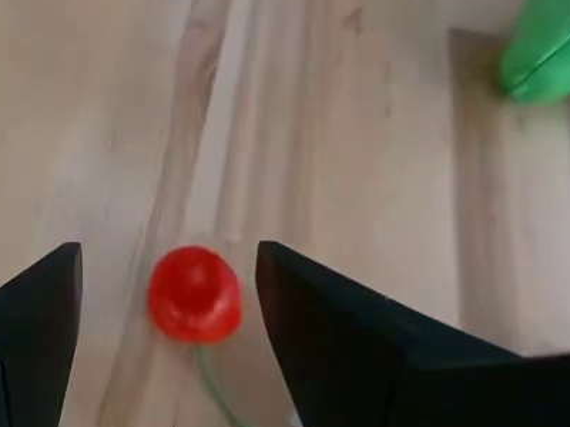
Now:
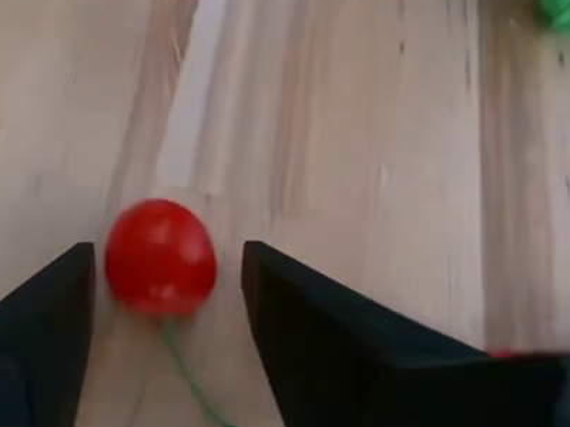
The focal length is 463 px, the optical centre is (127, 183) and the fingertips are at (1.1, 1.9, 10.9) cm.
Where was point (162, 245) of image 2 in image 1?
[195, 286]
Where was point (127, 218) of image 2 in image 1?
[166, 262]
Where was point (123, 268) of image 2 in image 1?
[163, 303]
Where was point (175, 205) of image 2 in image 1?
[206, 252]
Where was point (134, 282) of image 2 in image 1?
[173, 315]
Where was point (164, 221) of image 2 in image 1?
[202, 268]
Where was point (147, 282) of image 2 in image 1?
[185, 315]
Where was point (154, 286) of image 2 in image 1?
[191, 319]
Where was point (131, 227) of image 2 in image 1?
[170, 269]
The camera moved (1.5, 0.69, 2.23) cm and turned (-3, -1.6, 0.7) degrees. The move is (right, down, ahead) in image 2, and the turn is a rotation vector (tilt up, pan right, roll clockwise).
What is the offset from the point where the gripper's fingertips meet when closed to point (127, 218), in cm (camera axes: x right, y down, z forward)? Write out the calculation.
Same point in image 1: (166, 262)
Lens distortion: small
Without the rotation = (166, 262) rotated by (3, 1.6, -0.7) degrees = (180, 237)
Parallax in x = 180 - 127 = 53 px
Pixels from centre = 180 - 127 = 53 px
Depth = (focal length * move right - pixels from centre * move ahead) / parallax = (463 * 1.5 - 53 * 2.23) / 53 = (694.5 - 118.19) / 53 = 576.31 / 53 = 10.9 cm
Right of the camera = (x - centre x) * depth / focal length = (127 - 127) * 10.9 / 463 = 0.0 cm
Down from the camera = (y - centre y) * depth / focal length = (218 - 183) * 10.9 / 463 = 0.8 cm
From the fingertips = (right, down, depth) - fingertips = (0.0, 0.8, 10.9) - (1.1, 1.9, 10.9) = (-1.1, -1.1, 0.0) cm
Between the fingers? yes
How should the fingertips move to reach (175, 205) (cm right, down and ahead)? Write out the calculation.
Same point in image 1: (206, 252)
Lens distortion: small
Without the rotation = (206, 252) rotated by (3, 1.6, -0.7) degrees = (220, 227)
Parallax in x = 220 - 175 = 45 px
Pixels from centre = 220 - 127 = 93 px
Depth = (focal length * move right - pixels from centre * move ahead) / parallax = (463 * 1.5 - 93 * 2.23) / 45 = (694.5 - 207.39) / 45 = 487.11 / 45 = 10.8 cm
Right of the camera = (x - centre x) * depth / focal length = (175 - 127) * 10.8 / 463 = 1.1 cm
Down from the camera = (y - centre y) * depth / focal length = (205 - 183) * 10.8 / 463 = 0.5 cm
From the fingertips = (right, down, depth) - fingertips = (1.1, 0.5, 10.8) - (1.1, 1.9, 10.9) = (0.0, -1.4, -0.1) cm
Between the fingers? maybe
